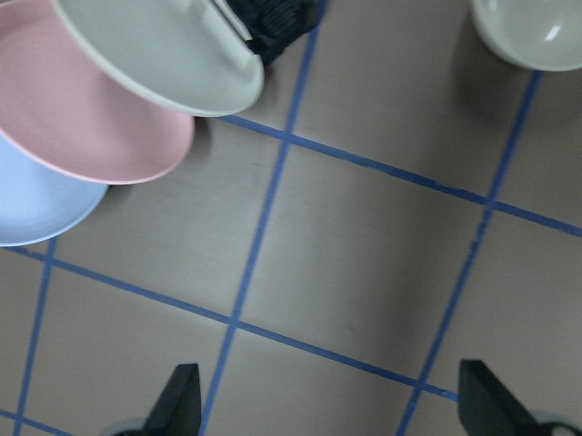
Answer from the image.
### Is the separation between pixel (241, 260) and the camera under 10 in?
no

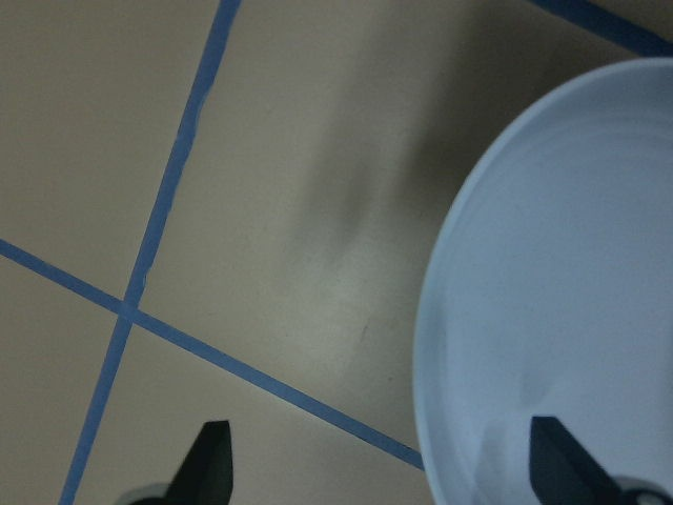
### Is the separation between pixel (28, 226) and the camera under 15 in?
yes

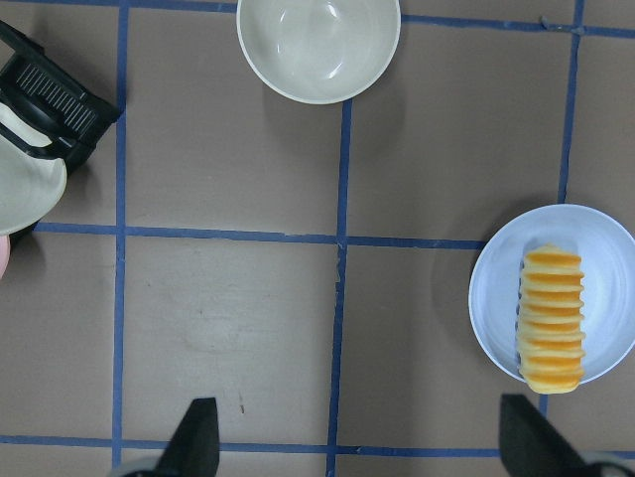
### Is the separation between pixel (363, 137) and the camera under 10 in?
no

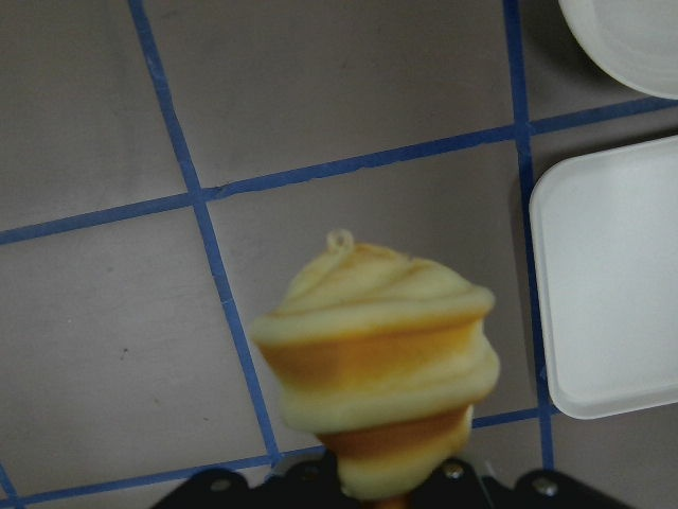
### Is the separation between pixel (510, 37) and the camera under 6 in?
no

